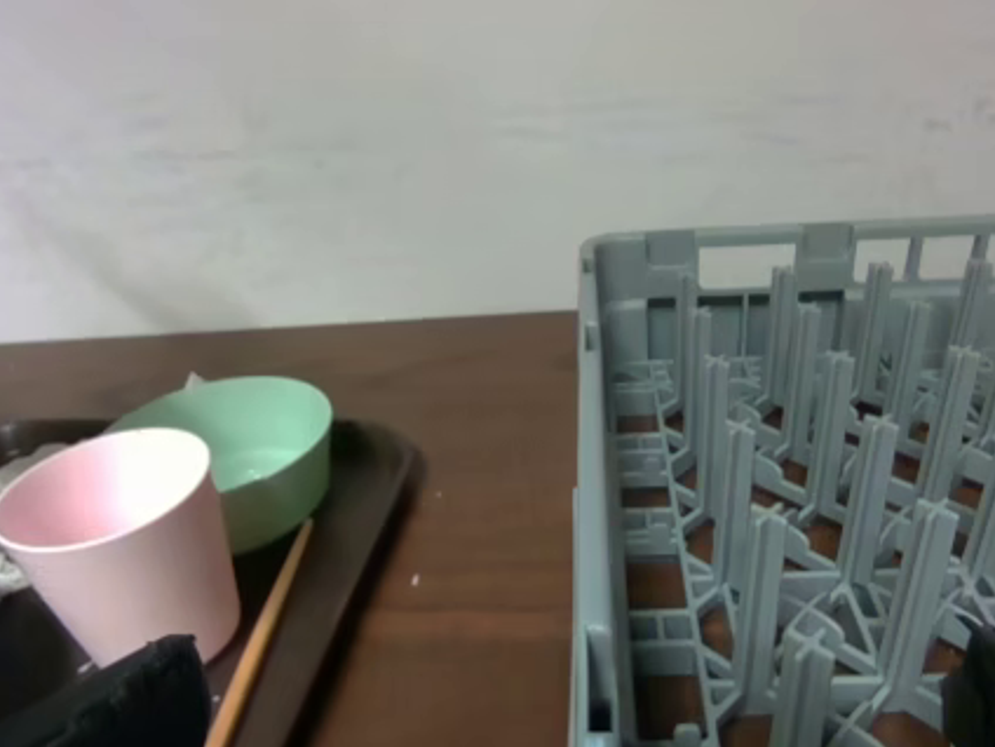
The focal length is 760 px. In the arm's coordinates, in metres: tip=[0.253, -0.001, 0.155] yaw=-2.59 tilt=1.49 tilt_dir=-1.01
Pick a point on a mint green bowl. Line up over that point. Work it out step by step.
Mint green bowl: pixel (261, 414)
Where the gripper would land: below the image
Offset right in the image ~ -0.186 m
Offset up in the image ~ 0.313 m
Image right, in the arm's axes = (cos(yaw), sin(yaw)) = (cos(-2.59), sin(-2.59)) = (-0.852, -0.524)
Image up, in the arm's axes = (-sin(yaw), cos(yaw)) = (0.524, -0.852)
Move = offset right * image right + offset up * image up = -0.186 * (-0.852, -0.524) + 0.313 * (0.524, -0.852) = (0.322, -0.169) m
Target = tip + move = (0.253, -0.001) + (0.322, -0.169) = (0.575, -0.170) m
Distance to move = sqrt(0.322**2 + (-0.169)**2) = 0.364 m
Lined up already (within 0.02 m)? 0.364 >= 0.02, so no
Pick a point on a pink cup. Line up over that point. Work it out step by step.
Pink cup: pixel (146, 564)
Where the gripper would land: below the image
Offset right in the image ~ -0.155 m
Offset up in the image ~ 0.140 m
Image right, in the arm's axes = (cos(yaw), sin(yaw)) = (cos(-2.59), sin(-2.59)) = (-0.852, -0.524)
Image up, in the arm's axes = (-sin(yaw), cos(yaw)) = (0.524, -0.852)
Move = offset right * image right + offset up * image up = -0.155 * (-0.852, -0.524) + 0.140 * (0.524, -0.852) = (0.205, -0.038) m
Target = tip + move = (0.253, -0.001) + (0.205, -0.038) = (0.458, -0.039) m
Distance to move = sqrt(0.205**2 + (-0.038)**2) = 0.208 m
Lined up already (within 0.02 m)? 0.208 >= 0.02, so no
